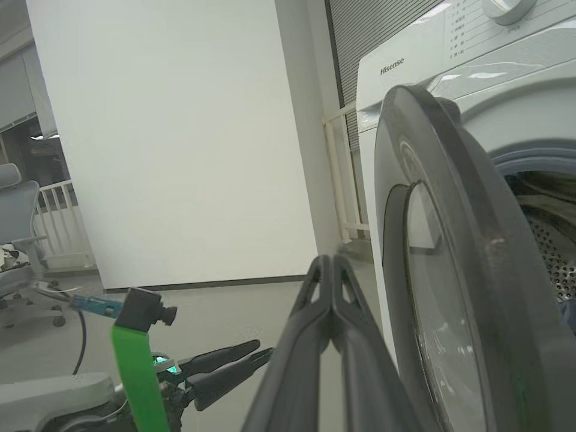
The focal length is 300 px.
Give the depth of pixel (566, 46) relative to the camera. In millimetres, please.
Its depth is about 216 millimetres.
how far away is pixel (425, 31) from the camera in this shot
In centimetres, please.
Pixel (425, 31) sits about 36.5 centimetres away.
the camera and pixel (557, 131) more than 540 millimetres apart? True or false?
False.
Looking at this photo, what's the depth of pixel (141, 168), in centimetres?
Depth: 194.3 centimetres.
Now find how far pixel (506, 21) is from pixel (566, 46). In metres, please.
0.079 metres or so.
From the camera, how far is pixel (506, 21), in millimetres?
It's roughly 270 millimetres from the lens.
